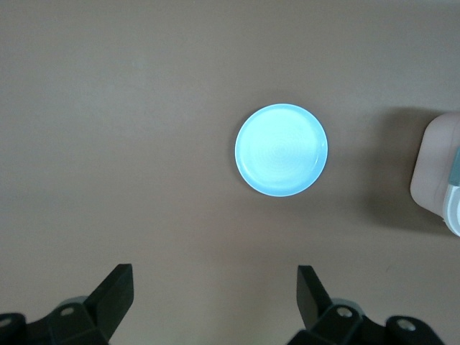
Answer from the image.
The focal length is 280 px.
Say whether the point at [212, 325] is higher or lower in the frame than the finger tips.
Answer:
lower
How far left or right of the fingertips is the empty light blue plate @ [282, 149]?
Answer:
right by 11.1 centimeters
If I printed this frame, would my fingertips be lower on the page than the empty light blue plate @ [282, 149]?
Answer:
yes
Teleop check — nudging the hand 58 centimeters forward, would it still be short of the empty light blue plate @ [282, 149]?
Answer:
no
